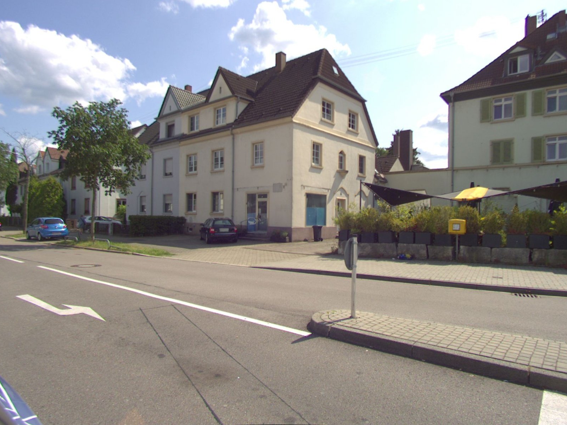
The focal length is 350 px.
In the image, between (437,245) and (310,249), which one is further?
(310,249)

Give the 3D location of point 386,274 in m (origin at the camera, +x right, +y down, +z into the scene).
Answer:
(2.84, 1.66, 9.77)

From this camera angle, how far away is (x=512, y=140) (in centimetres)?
2417

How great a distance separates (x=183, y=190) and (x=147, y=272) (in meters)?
18.7

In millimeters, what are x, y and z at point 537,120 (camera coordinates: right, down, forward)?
(16714, -5866, 23340)

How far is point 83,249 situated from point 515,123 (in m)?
27.7

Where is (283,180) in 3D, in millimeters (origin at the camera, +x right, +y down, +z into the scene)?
(-25, -1840, 21073)

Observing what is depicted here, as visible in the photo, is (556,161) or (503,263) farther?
(556,161)

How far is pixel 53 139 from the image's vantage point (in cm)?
1860

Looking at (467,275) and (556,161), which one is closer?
(467,275)

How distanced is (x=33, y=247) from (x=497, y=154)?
29850 mm

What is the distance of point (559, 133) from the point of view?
2262 centimetres

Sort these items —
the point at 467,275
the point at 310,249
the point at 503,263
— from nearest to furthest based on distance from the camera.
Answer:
1. the point at 467,275
2. the point at 503,263
3. the point at 310,249

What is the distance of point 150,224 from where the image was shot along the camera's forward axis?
2561 centimetres

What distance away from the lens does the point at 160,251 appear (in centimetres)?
1583

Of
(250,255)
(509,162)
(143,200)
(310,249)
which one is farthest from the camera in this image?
(143,200)

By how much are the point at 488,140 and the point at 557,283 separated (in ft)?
65.2

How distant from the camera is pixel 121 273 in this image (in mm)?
9659

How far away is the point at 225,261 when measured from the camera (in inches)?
531

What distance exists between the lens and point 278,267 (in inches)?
457

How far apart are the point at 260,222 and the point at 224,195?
396cm

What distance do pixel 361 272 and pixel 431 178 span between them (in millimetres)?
20089

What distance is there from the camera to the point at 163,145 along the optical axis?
29124mm
